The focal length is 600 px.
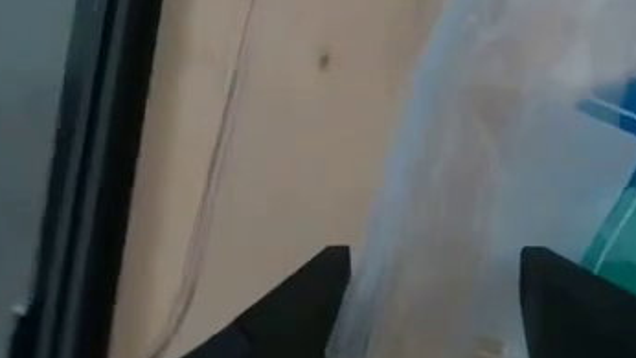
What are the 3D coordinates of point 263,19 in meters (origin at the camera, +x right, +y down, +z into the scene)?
(-0.022, -0.068, 0.257)

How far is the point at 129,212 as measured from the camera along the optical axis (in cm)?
27.4

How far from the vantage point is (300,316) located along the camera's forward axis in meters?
0.076

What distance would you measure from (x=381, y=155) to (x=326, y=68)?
0.146ft

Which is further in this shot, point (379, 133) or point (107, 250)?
point (107, 250)

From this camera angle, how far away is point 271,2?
25.7 centimetres

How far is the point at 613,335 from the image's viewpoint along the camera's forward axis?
70 mm

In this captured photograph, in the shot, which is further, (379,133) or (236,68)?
(236,68)

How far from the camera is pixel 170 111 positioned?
0.896ft

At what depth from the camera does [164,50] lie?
28.2cm

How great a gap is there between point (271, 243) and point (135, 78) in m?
0.106

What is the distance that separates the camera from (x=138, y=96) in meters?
0.282

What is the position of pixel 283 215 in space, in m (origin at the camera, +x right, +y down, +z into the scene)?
(-0.012, 0.014, 0.236)

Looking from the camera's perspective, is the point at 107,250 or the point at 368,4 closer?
the point at 368,4

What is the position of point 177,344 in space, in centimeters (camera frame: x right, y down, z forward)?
(-5.6, 6.7, 25.0)

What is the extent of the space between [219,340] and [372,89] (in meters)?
0.168

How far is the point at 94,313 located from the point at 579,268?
223 millimetres

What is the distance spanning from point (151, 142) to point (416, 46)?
12.8 centimetres

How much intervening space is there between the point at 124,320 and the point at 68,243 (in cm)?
4.0

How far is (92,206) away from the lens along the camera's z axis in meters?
0.266

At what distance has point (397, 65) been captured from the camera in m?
0.224
